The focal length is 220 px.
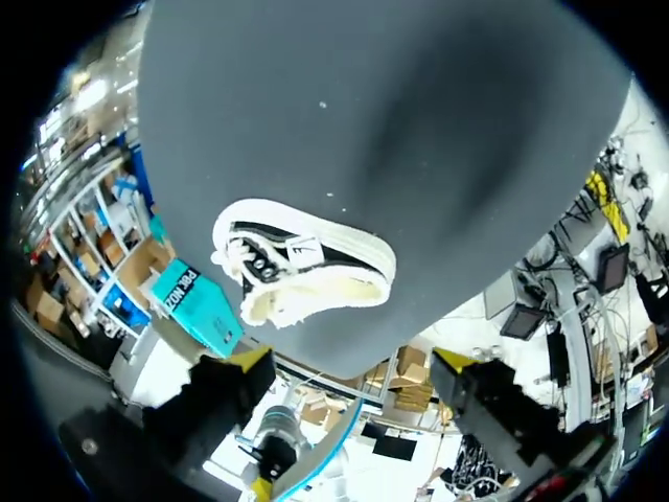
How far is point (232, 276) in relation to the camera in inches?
9.85

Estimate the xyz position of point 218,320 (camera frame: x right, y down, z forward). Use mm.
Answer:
(-407, 166, 587)

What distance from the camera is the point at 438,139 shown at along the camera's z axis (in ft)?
0.477

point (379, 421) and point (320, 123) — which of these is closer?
point (320, 123)

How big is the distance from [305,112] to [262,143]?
0.217ft

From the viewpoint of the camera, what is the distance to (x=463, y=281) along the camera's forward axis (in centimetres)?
24.0

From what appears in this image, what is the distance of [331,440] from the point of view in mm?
179

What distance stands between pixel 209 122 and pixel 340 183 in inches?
7.81

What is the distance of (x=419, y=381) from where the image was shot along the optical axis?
178.3cm

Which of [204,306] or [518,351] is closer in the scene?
[204,306]

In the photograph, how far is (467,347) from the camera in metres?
1.692

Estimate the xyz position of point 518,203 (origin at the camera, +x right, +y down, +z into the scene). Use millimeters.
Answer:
(156, -59, 150)

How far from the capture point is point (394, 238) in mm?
234

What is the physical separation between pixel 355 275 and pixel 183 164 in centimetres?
33.7

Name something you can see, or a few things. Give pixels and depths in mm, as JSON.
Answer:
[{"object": "shoebox", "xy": [200, 307], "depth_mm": 489}, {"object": "shoe", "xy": [304, 274], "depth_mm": 206}]

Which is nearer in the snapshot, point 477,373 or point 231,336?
point 477,373

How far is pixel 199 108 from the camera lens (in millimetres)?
177

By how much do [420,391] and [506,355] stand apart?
1.408 meters
